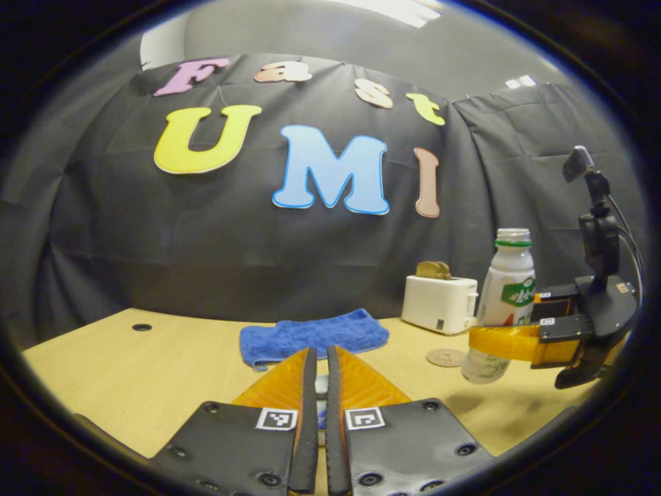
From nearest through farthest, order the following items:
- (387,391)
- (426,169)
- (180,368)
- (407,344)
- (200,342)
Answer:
1. (387,391)
2. (180,368)
3. (200,342)
4. (407,344)
5. (426,169)

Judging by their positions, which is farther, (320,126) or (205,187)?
(320,126)

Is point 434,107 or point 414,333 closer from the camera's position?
point 414,333

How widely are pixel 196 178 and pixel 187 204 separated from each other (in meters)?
0.09

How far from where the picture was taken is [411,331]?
1.887ft

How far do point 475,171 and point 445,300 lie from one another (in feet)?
2.44

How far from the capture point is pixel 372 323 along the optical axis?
21.75 inches

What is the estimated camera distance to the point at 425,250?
76.8cm

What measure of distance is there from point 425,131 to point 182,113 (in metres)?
1.00

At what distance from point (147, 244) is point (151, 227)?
0.06 meters

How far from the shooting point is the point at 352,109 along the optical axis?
0.70m

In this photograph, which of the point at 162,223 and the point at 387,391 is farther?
the point at 162,223

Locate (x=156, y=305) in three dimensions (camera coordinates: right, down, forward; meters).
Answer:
(-0.546, 0.203, 0.517)

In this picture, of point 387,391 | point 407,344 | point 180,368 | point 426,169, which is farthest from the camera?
point 426,169

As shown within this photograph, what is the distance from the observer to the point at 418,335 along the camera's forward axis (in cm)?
53.6

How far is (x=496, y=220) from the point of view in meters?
0.77

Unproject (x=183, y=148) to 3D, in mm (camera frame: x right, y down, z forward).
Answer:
(-458, -362, 517)

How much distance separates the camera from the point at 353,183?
0.68 meters

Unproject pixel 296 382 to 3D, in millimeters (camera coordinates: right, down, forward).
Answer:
(-15, 72, 85)

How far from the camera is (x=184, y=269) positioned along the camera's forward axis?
541mm

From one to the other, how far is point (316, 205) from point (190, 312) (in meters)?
0.54

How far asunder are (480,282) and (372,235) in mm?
545

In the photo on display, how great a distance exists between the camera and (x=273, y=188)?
2.014 feet
